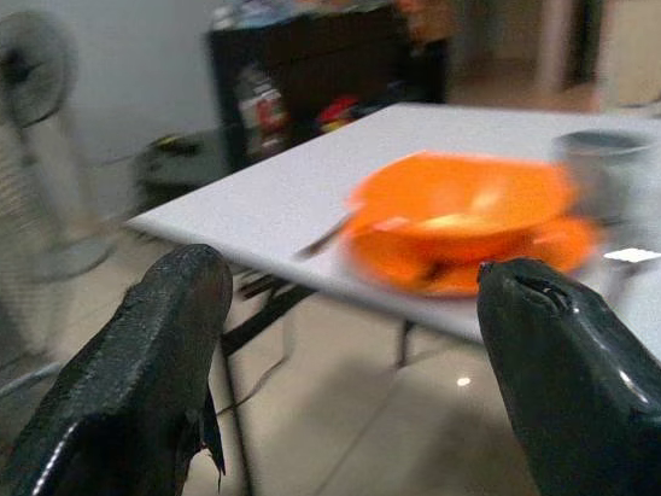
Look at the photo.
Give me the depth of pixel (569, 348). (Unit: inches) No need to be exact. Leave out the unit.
3
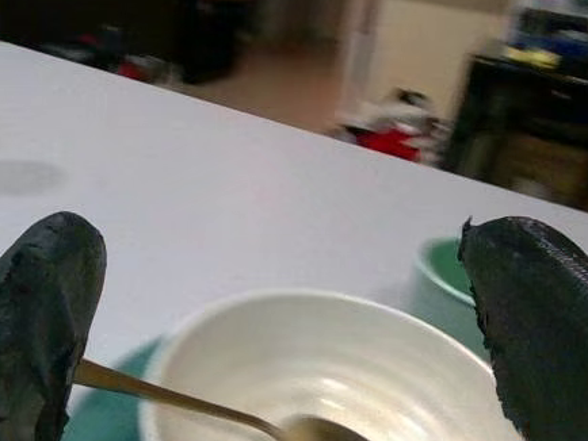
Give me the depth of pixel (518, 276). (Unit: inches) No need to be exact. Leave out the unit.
3
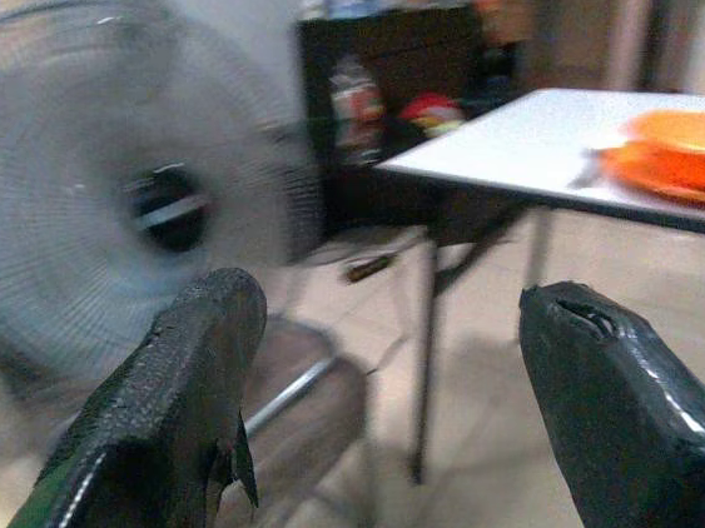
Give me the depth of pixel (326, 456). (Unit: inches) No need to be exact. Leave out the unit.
28
